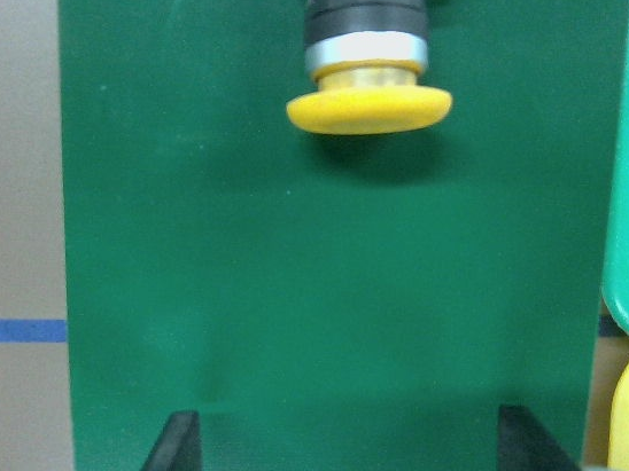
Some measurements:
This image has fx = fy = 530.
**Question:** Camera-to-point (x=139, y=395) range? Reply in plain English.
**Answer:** Estimated at 0.152 meters.

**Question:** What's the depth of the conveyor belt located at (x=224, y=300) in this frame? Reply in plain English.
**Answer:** Approximately 0.148 meters.

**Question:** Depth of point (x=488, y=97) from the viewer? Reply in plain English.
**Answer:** 0.141 meters or so.

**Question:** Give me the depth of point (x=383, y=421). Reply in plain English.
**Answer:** Depth: 0.154 meters.

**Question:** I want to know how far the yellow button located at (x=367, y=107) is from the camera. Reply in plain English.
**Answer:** Estimated at 0.116 meters.

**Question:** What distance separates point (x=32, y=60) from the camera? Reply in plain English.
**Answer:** It's about 0.206 meters away.

